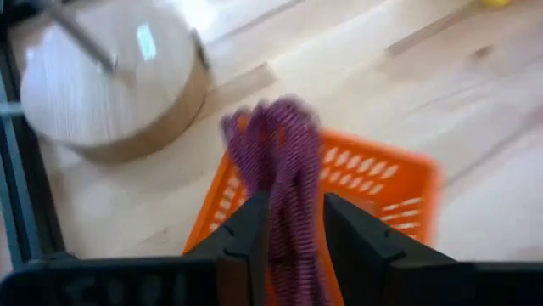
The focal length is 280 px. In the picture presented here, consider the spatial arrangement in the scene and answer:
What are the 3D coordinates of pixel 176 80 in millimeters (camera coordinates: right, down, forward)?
(-74, -57, 208)

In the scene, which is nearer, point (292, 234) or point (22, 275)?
point (22, 275)

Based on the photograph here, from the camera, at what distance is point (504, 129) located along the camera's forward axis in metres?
0.239

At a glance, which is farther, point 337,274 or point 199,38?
point 199,38

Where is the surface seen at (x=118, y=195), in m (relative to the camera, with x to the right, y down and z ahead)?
(-0.121, 0.030, 0.212)

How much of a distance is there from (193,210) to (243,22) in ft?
0.585

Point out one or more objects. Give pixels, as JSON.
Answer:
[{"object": "orange basket", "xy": [373, 182]}]

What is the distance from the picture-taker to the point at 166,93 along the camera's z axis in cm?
20.5

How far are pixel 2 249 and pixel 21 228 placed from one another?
21 mm

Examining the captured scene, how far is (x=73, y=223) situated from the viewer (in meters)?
0.204

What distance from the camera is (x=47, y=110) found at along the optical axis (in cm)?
19.8

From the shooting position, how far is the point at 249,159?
5.95 inches

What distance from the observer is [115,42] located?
8.41 inches

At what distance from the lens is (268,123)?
0.150 metres

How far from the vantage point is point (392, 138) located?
0.766 ft

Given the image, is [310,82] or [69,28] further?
[310,82]

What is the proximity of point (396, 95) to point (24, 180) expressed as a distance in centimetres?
30.1

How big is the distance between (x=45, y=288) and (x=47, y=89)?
22.5 cm
